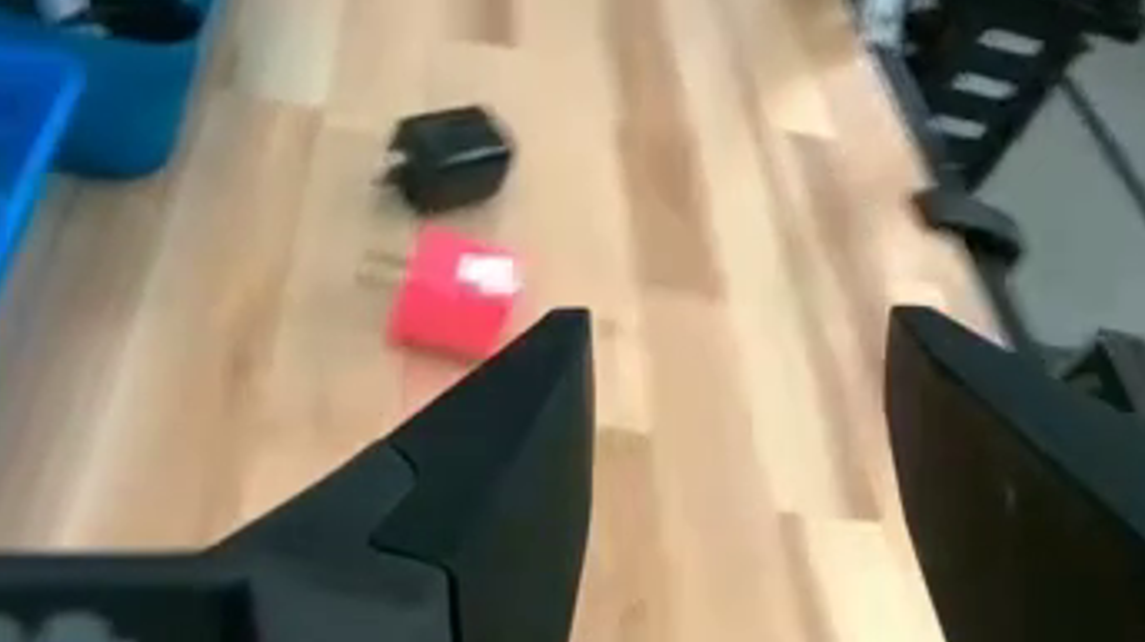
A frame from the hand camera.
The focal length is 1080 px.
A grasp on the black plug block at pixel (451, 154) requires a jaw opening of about 4.8 centimeters.
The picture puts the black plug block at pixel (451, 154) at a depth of 41.6 centimeters.
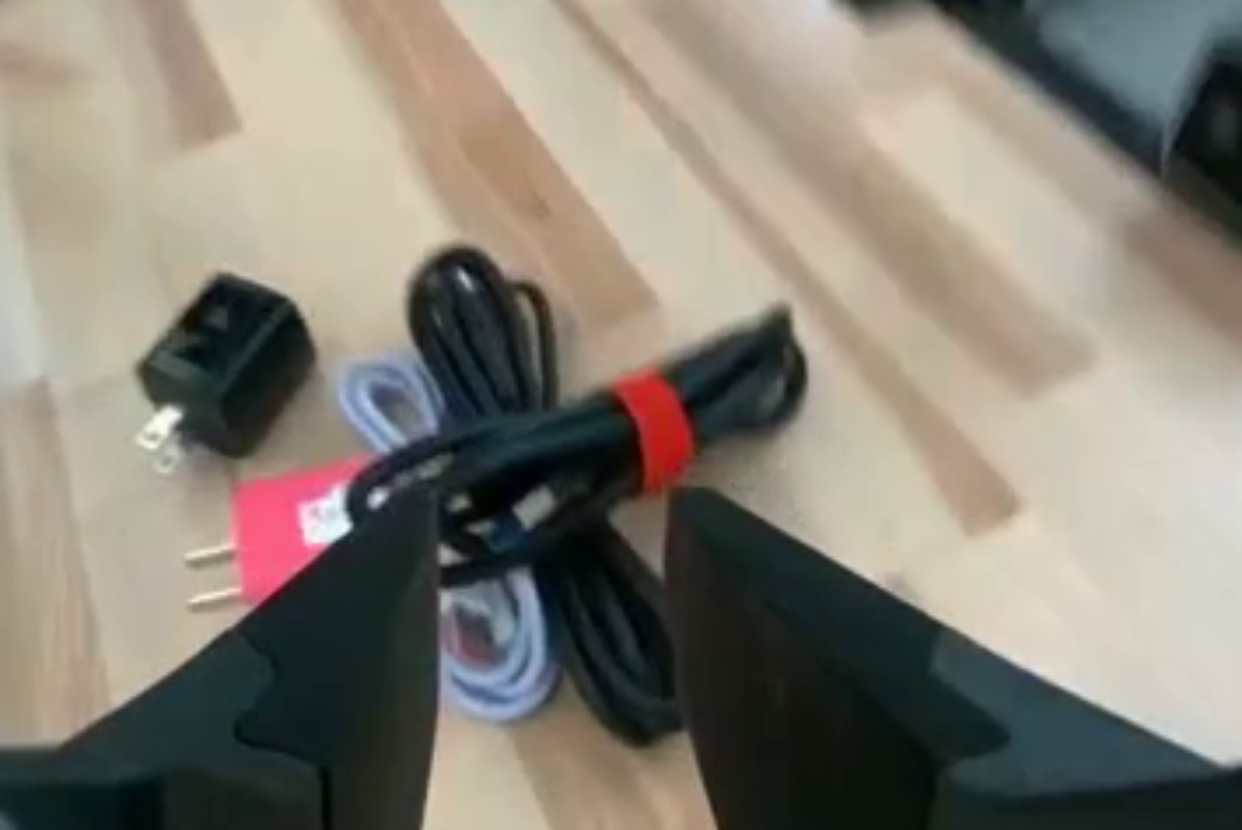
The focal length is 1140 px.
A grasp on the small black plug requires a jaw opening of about 3.7 centimeters.
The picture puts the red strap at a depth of 25.6 centimeters.
